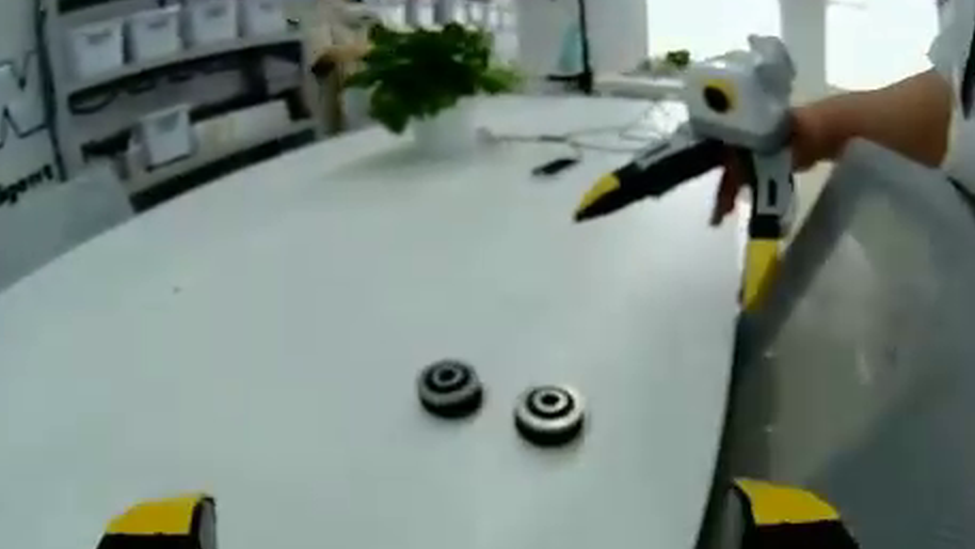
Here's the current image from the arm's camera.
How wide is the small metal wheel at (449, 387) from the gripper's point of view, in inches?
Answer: 1.6in.
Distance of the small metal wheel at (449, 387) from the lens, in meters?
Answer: 0.290m.
